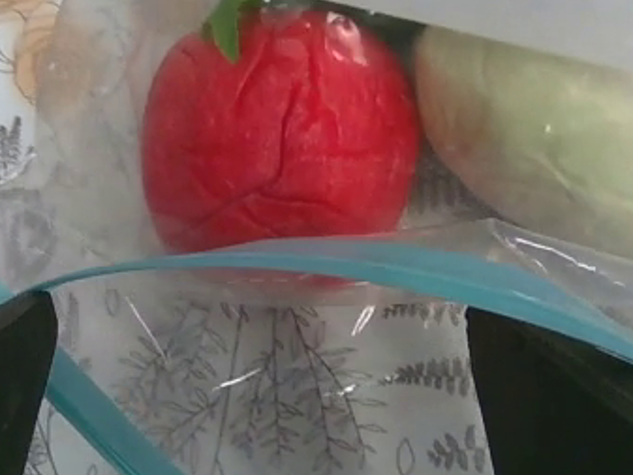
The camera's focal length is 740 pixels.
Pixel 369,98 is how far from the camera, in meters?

approx. 0.149m

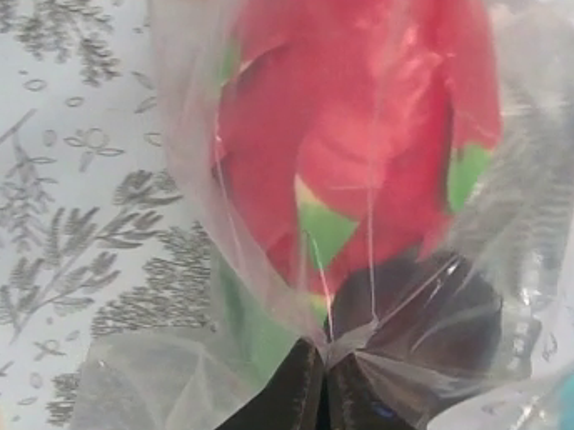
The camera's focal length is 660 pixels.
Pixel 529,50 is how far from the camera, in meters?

approx. 0.276m

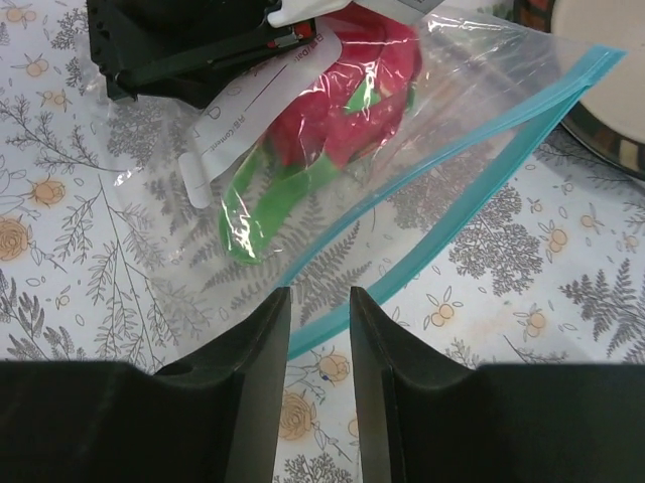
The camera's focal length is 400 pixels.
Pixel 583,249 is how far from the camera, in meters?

approx. 0.268m

